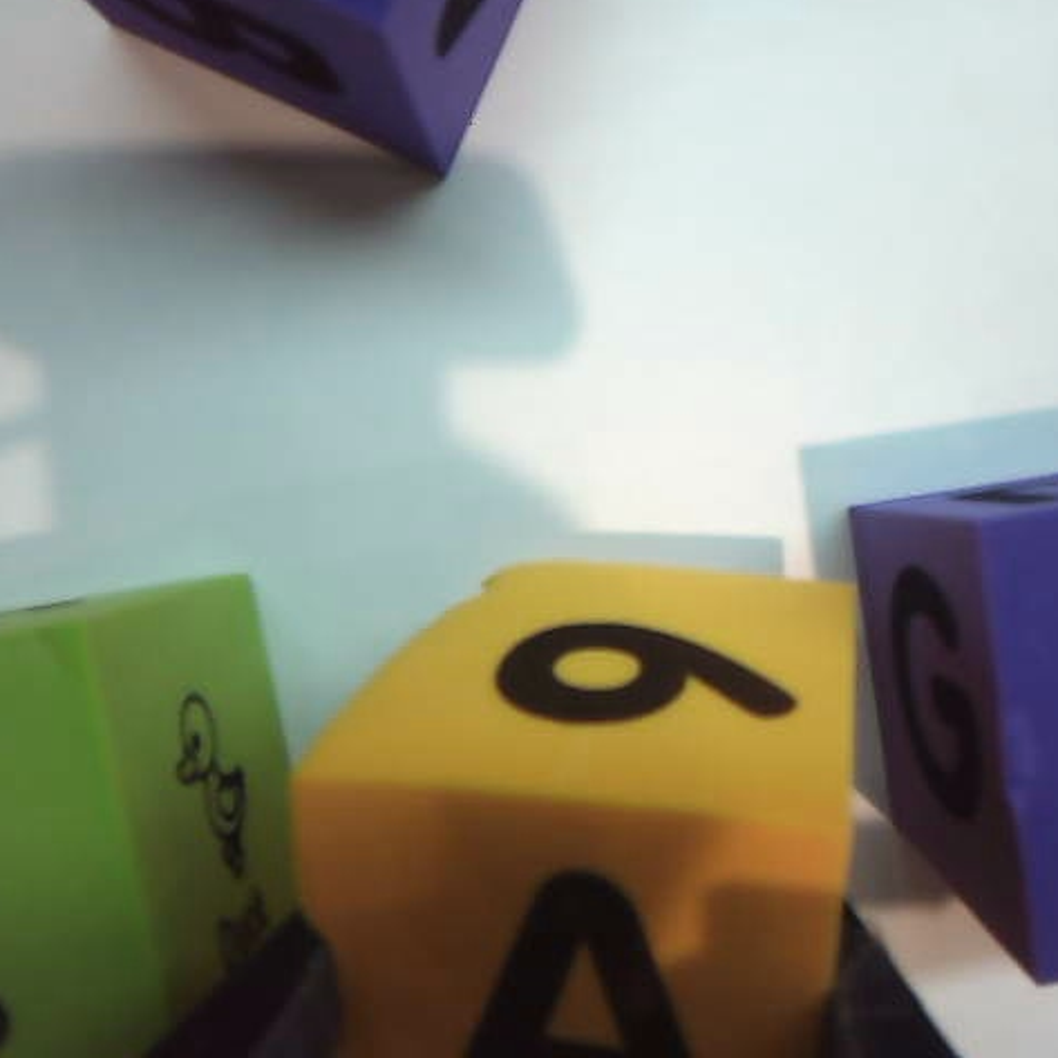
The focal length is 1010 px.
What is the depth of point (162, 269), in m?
0.143
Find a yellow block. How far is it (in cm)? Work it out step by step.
Pixel: (573, 822)
Endpoints: (296, 810), (848, 810)
Size in pixels = 848 − 296 = 552 px
Physical size ≈ 4.6 cm
Depth = focal length × physical size / size in pixels = 1010 × 4.6 / 552 = 8.4 cm
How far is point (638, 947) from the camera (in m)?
0.084
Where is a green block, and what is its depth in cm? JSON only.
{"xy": [119, 824], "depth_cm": 9.7}
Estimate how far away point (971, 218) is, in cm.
15.5
